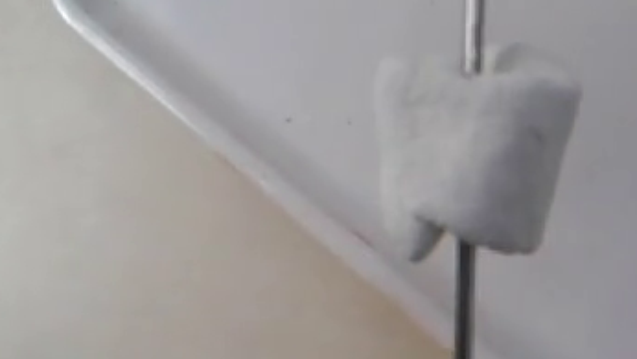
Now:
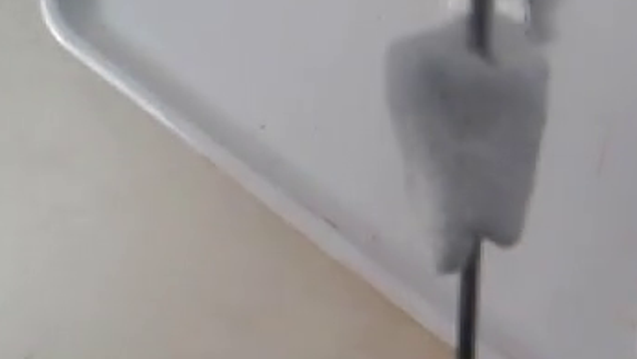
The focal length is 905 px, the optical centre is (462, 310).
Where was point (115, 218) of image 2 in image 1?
[120, 222]
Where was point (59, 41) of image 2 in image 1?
[66, 19]
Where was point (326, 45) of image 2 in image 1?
[362, 28]
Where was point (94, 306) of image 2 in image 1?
[95, 321]
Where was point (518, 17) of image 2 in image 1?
out of view
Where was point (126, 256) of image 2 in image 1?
[131, 266]
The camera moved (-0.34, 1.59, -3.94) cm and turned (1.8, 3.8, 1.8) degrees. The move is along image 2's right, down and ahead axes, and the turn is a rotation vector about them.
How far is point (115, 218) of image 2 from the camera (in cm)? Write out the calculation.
Match in image 1: (120, 222)
Lens distortion: small
Without the rotation = (120, 222) rotated by (-1.8, -3.8, -1.8) degrees = (48, 261)
Disparity in x = 48 - 115 = -67 px
Pixels from centre = 48 - 462 = -414 px
Depth = (focal length * move right - pixels from centre * move ahead) / disparity = (905 * (-0.34) - (-414) * (-3.94)) / (-67) = (-307.7 - 1631.16) / (-67) = -1938.86 / (-67) = 28.9 cm
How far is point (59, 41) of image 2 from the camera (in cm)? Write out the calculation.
Match in image 1: (66, 19)
Lens distortion: small
Without the rotation = (66, 19) rotated by (-1.8, -3.8, -1.8) degrees = (-12, 55)
Disparity in x = -12 - 59 = -71 px
Pixels from centre = -12 - 462 = -474 px
Depth = (focal length * move right - pixels from centre * move ahead) / disparity = (905 * (-0.34) - (-474) * (-3.94)) / (-71) = (-307.7 - 1867.56) / (-71) = -2175.26 / (-71) = 30.6 cm
